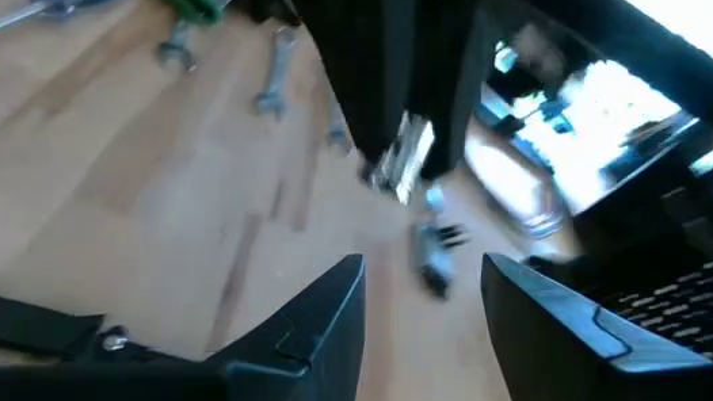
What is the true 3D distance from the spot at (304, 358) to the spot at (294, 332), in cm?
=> 0.8 cm
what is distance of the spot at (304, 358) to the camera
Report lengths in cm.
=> 6.0 cm
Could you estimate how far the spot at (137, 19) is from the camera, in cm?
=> 34.5 cm
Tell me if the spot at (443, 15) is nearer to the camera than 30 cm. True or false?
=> True
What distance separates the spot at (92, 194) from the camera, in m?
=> 0.240 m
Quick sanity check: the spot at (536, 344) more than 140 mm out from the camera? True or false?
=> False
